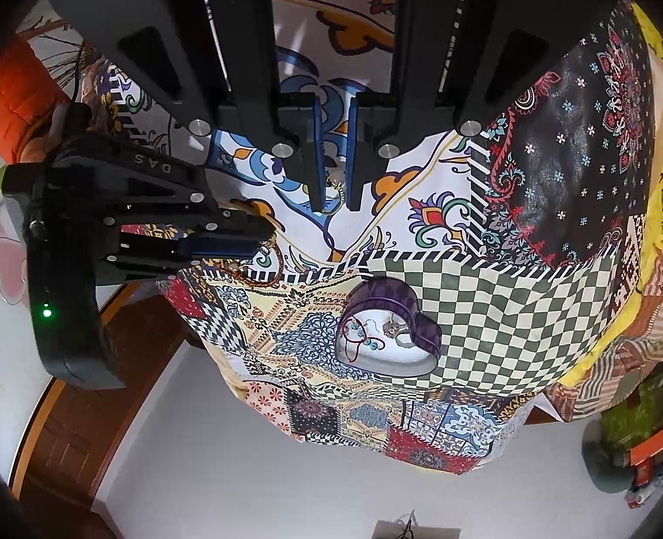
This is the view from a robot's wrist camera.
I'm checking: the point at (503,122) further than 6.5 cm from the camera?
Yes
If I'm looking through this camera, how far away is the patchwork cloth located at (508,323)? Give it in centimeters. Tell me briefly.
18.4 cm or so.
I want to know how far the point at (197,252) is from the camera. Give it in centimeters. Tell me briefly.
Depth: 16.4 cm.
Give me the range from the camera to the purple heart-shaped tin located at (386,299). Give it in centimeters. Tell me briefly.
20.0 cm, roughly.
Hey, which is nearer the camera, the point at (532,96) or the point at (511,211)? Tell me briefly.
It looks like the point at (532,96) is nearer.
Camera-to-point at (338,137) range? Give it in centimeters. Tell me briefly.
It's about 11.6 cm away.
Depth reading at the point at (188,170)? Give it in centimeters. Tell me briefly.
11.2 cm from the camera.
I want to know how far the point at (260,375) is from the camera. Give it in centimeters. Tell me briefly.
Maybe 63.2 cm.
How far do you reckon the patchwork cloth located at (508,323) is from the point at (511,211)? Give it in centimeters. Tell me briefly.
approx 10.6 cm
